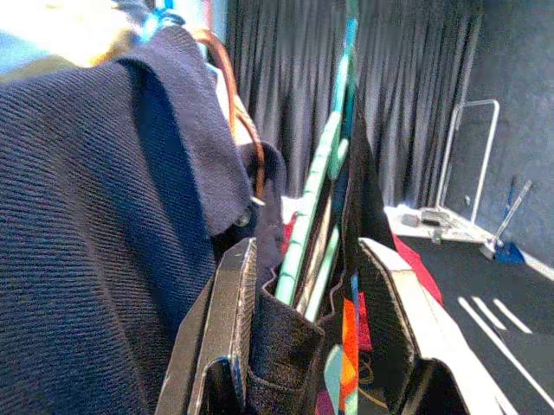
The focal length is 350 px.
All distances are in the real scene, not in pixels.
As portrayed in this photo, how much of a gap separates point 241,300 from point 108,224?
1.82 inches

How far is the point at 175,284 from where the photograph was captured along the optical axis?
11.0cm

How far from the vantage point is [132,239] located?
0.10 metres

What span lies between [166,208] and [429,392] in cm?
8.4

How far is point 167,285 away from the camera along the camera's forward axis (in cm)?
10.9

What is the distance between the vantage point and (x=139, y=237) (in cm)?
10.4

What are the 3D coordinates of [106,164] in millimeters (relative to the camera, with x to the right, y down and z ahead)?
(-46, -10, 97)

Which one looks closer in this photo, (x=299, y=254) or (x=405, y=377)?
(x=405, y=377)

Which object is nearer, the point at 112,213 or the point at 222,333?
the point at 222,333

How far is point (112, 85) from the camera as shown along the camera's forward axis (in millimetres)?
101

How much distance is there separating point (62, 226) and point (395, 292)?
7.8 cm

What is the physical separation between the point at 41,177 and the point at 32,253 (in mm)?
18

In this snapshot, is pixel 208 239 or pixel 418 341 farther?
pixel 208 239

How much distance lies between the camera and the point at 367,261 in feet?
0.32

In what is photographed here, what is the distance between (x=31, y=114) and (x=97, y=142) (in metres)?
0.02

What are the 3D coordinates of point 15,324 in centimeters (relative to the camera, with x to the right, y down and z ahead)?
(-6.0, 2.8, 8.2)

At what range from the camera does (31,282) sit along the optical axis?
0.08m

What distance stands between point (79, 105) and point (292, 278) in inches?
2.95

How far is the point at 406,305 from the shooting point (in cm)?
7.5

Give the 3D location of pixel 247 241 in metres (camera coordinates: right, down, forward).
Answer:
(-0.008, 0.011, 0.101)

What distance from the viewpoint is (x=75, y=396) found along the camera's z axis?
0.281 ft
